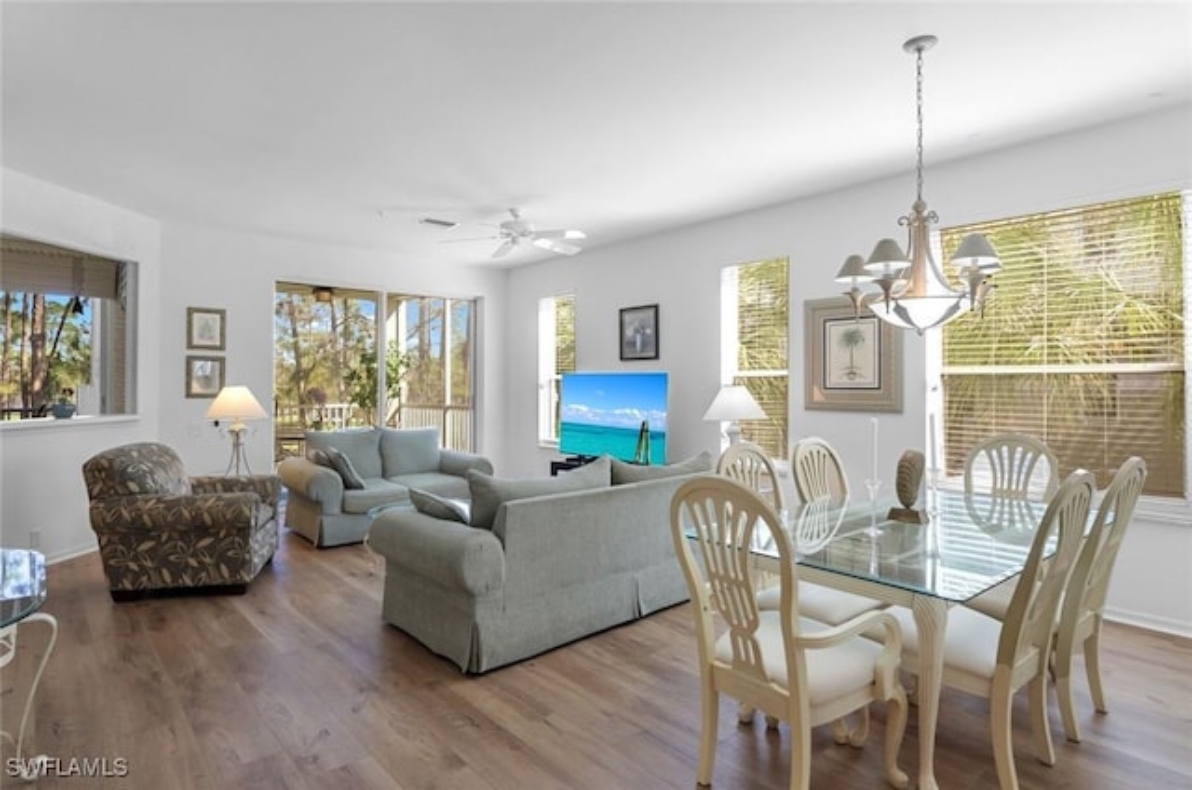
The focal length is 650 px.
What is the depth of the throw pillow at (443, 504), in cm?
329.1
